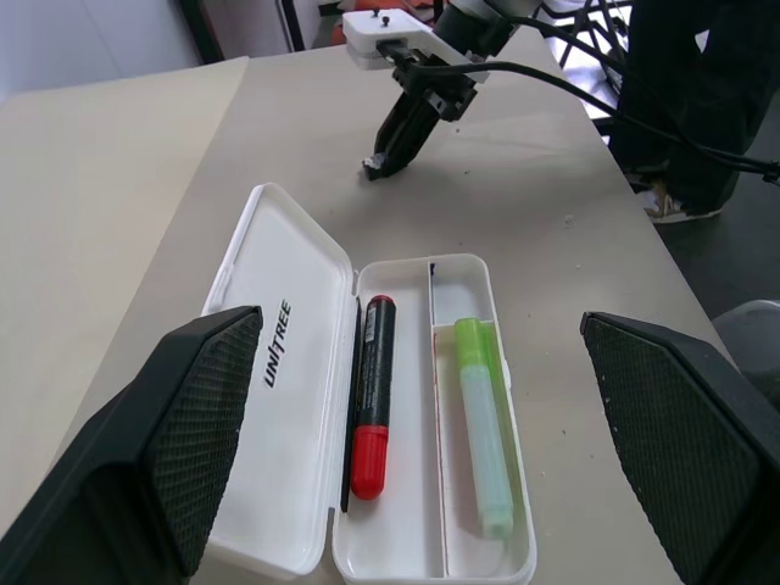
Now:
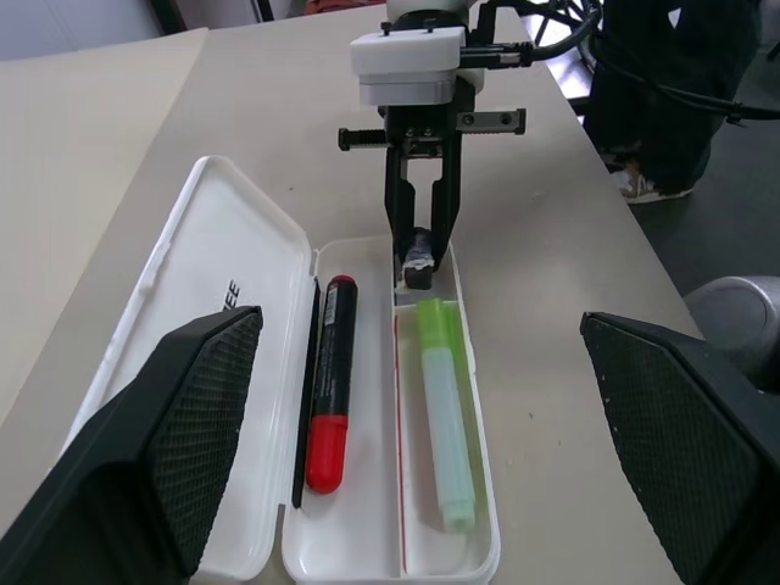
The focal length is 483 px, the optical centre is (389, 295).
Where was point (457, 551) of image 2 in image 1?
[495, 556]
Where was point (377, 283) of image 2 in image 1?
[416, 304]
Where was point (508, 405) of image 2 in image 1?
[543, 420]
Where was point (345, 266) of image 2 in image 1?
[386, 287]
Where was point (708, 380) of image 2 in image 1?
on the gripper
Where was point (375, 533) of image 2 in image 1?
[418, 537]
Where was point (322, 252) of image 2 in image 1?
[363, 273]
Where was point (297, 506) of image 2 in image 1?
[345, 510]
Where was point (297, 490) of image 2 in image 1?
[345, 495]
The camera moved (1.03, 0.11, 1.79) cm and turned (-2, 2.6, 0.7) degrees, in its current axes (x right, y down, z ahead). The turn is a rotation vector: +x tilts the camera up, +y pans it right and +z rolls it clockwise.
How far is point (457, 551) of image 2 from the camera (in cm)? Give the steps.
Same point in image 1: (495, 556)
Lens distortion: small
Corrected for the turn = (495, 556) rotated by (2, -2.6, -0.7) degrees = (474, 531)
Parallax in y = 531 - 551 = -20 px
Pixels from centre = 531 - 295 = 236 px
Depth = (focal length * move down - pixels from centre * move ahead) / parallax = (483 * 0.11 - 236 * 1.79) / (-20) = (53.13 - 422.44) / (-20) = -369.31 / (-20) = 18.5 cm
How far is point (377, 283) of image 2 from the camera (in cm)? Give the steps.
Same point in image 1: (416, 304)
Lens distortion: small
Corrected for the turn = (416, 304) rotated by (2, -2.6, -0.7) degrees = (394, 287)
Parallax in x = 394 - 377 = 17 px
Pixels from centre = 394 - 389 = 5 px
Depth = (focal length * move right - pixels from centre * move ahead) / parallax = (483 * 1.03 - 5 * 1.79) / 17 = (497.49 - 8.95) / 17 = 488.54 / 17 = 28.7 cm
